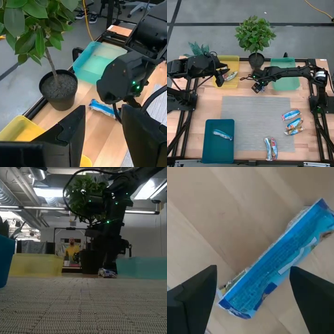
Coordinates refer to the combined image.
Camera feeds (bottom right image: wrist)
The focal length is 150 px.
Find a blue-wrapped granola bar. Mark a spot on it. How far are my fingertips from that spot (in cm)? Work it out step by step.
Where the fingertips would meet: pixel (254, 275), depth ~ 10.9 cm
Blue-wrapped granola bar: pixel (282, 260), depth ~ 11.0 cm
Forward = object depth - fingertip depth = 11.0 - 10.9 = 0.1 cm
Right of the fingertips ~ 2.1 cm
Down from the fingertips ~ -1.1 cm
Straight-line distance = sqrt(forward**2 + right**2 + down**2) = sqrt(0.1**2 + 2.1**2 + (-1.1)**2) = 2.4 cm
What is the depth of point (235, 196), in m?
0.134
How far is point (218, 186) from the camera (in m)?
0.134
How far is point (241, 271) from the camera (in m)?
0.139
